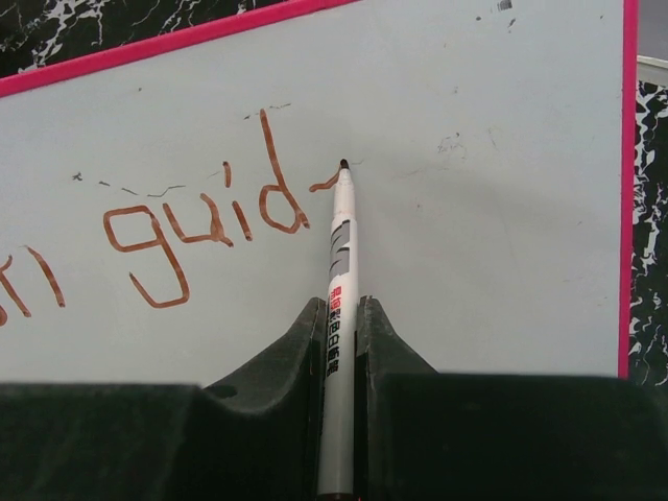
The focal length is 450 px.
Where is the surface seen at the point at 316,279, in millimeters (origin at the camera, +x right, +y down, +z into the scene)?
(-7, 13, 209)

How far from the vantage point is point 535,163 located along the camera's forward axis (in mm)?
191

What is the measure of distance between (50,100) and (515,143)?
7.14 inches

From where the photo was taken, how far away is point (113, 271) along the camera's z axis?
0.205 meters

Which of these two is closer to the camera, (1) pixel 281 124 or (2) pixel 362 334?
(2) pixel 362 334

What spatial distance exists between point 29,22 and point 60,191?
45.5 cm

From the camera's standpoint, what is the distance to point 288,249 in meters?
0.203

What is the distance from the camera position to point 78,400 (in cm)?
3.4

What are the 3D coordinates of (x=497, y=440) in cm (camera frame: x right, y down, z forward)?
(1.1, 1.3, 3.0)

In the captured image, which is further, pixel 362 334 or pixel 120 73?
pixel 120 73

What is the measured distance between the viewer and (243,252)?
0.666 feet

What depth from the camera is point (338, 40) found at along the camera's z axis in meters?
0.167

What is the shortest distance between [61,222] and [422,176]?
15.1cm

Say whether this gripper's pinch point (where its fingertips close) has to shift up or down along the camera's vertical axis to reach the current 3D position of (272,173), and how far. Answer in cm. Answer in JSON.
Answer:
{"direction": "up", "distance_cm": 5.1}

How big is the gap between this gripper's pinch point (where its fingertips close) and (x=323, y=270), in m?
0.060

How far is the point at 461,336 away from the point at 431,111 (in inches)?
4.51

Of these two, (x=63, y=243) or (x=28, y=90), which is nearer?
(x=28, y=90)

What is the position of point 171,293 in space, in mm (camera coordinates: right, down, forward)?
(-73, 20, 211)

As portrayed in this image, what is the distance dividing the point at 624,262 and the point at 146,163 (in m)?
0.226

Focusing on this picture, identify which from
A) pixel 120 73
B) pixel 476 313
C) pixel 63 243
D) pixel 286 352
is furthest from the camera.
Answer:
pixel 476 313

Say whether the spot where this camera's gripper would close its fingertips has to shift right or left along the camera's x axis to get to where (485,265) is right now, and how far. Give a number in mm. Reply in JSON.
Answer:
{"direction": "right", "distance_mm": 69}

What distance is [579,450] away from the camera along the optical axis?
30 millimetres

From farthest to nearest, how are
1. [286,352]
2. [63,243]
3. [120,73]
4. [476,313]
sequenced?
1. [476,313]
2. [63,243]
3. [120,73]
4. [286,352]

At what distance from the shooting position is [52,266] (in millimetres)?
203

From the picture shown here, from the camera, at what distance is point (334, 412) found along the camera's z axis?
0.100 metres

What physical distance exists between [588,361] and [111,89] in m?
0.265

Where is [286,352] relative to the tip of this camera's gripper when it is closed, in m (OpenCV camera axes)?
(-0.014, 0.002, -0.053)
